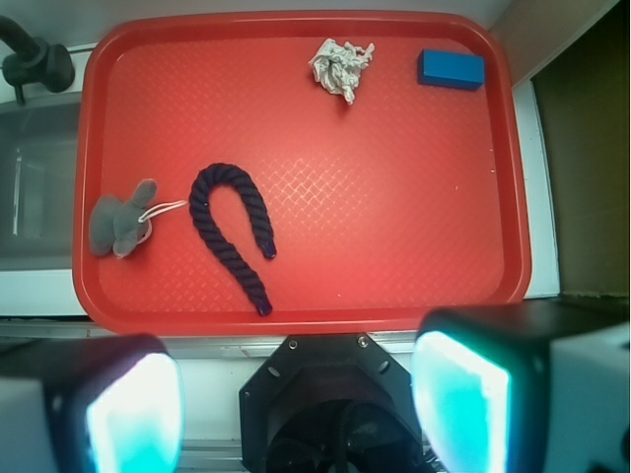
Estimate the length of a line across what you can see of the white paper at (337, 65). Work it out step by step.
Actual size ≈ 5.1 cm
Opposite edges: (327, 91), (347, 41)
Size in the image = √((347 − 327)² + (91 − 41)²) = 54 px
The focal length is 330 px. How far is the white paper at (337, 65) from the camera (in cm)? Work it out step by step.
Depth = focal length × actual size / size in the image = 330 × 5.1 / 54 = 31.2 cm
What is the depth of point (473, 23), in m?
0.306
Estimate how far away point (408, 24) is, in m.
0.305
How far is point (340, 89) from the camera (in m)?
0.300
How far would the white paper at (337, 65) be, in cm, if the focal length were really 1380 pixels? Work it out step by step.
Depth = focal length × actual size / size in the image = 1380 × 5.1 / 54 = 130.3 cm
